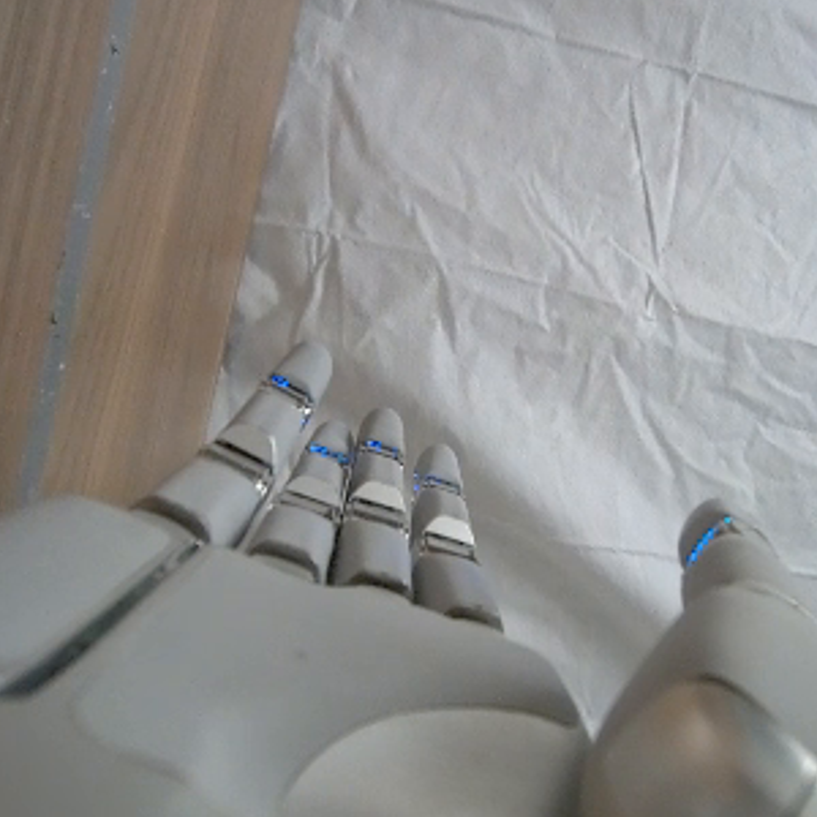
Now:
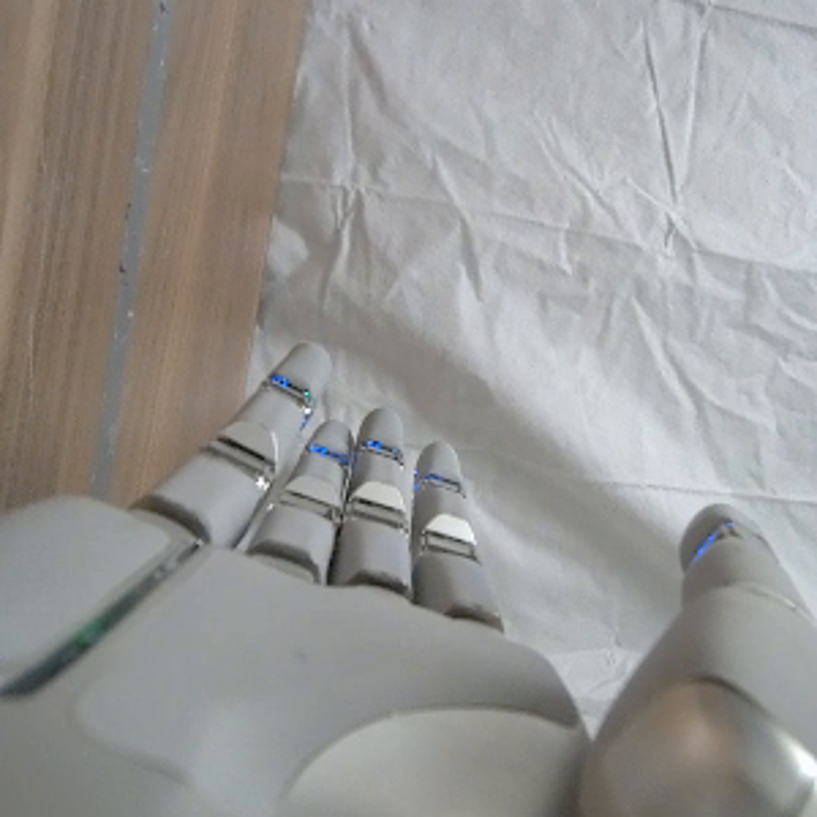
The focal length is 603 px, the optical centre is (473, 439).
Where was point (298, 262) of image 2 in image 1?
[268, 306]
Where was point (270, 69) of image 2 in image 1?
[245, 112]
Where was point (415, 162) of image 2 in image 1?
[393, 211]
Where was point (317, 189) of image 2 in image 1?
[291, 233]
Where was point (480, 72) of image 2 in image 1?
[463, 125]
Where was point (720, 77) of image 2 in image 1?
[703, 143]
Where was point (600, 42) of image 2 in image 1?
[585, 102]
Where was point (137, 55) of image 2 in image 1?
[80, 96]
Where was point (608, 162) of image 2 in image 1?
[590, 220]
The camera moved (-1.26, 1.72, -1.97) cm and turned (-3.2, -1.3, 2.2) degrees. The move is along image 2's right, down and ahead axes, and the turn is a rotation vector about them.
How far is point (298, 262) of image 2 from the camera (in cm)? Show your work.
Match in image 1: (268, 306)
Lens distortion: small, but non-square pixels can throw off triangulation
Depth ≈ 51.8 cm
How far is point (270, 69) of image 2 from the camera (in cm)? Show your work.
Match in image 1: (245, 112)
Lens distortion: small, but non-square pixels can throw off triangulation
Depth ≈ 43.6 cm
